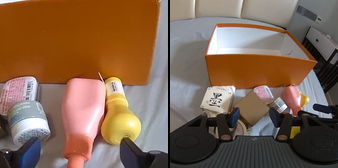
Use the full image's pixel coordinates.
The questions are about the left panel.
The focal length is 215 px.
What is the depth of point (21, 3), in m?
0.186
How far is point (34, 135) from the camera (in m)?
0.204
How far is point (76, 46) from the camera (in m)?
0.221
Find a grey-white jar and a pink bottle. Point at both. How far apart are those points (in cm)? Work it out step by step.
Grey-white jar: pixel (28, 123), depth ~ 19.7 cm
Pink bottle: pixel (82, 115), depth ~ 19.5 cm
Gap in the image plane ~ 5.2 cm
Depth gap = 19.7 - 19.5 = 0.2 cm
Total distance = sqrt(gap in the image plane**2 + depth gap**2) = sqrt(5.2**2 + 0.2**2) = 5.2 cm
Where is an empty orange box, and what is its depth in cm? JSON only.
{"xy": [44, 40], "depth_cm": 22.0}
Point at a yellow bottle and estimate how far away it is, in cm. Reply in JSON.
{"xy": [120, 118], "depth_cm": 19.2}
